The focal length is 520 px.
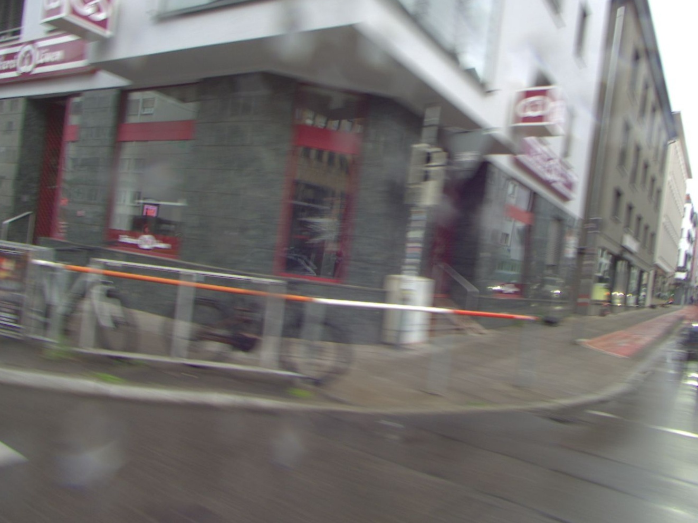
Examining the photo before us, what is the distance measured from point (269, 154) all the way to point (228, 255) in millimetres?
1601

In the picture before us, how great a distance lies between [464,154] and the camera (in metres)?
7.79

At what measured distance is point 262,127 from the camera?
796 cm

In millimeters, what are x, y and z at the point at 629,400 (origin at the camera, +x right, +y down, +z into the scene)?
(3928, 1868, 6897)

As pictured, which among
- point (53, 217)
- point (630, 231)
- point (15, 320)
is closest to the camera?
point (15, 320)

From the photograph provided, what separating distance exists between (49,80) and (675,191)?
4642cm

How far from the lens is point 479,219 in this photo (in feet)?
37.4

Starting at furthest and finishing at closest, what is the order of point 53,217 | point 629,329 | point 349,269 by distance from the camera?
point 629,329
point 53,217
point 349,269

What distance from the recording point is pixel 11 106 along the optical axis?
12.8 metres

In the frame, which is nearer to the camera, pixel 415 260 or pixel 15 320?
pixel 15 320

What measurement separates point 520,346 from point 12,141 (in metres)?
12.0

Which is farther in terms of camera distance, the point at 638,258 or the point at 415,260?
the point at 638,258

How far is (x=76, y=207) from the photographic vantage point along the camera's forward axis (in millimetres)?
10929

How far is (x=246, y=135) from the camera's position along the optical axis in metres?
8.09

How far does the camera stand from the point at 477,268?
11.3 metres

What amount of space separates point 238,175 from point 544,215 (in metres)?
9.84

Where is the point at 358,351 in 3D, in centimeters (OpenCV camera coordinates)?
(15, 121, 726)

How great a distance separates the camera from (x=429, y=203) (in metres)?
8.14

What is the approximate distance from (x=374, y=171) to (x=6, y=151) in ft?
31.4

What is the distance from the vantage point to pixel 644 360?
11.0 meters

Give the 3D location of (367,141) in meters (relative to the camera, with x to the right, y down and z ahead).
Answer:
(0.31, -1.79, 8.11)

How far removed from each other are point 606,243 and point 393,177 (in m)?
17.1

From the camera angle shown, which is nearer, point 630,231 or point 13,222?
point 13,222
